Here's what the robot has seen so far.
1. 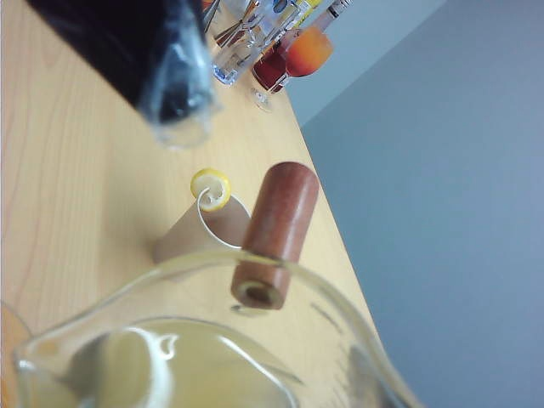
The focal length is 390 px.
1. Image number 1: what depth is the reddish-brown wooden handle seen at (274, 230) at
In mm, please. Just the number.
102
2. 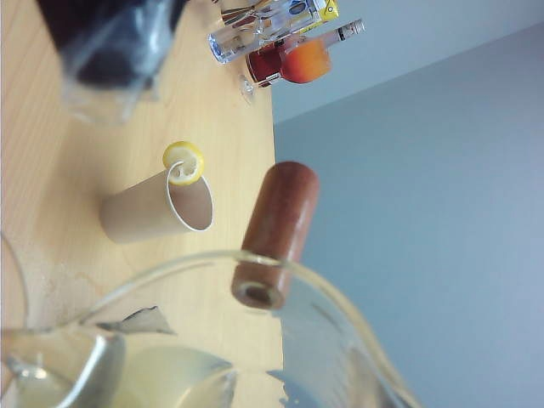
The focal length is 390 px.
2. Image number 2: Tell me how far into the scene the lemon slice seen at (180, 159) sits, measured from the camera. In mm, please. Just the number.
382
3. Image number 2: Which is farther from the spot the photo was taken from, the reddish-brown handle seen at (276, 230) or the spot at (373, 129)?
spot at (373, 129)
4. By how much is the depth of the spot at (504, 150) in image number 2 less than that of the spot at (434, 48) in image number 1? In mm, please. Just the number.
332
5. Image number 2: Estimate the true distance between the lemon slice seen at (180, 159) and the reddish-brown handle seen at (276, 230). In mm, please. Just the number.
299
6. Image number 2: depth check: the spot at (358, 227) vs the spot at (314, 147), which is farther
spot at (314, 147)
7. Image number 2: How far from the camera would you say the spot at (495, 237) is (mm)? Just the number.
1653
